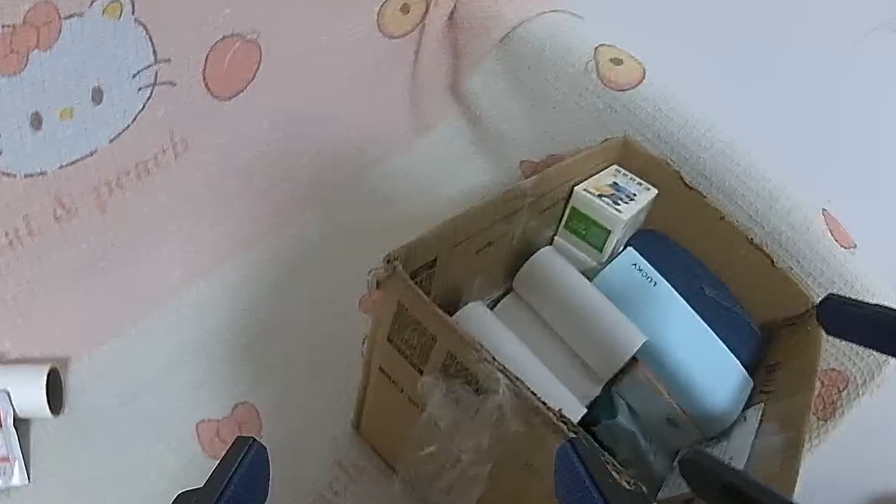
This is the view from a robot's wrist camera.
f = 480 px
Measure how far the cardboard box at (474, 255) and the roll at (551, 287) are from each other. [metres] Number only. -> 0.078
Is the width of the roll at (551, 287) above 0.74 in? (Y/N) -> Y
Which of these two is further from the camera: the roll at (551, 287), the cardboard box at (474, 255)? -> roll
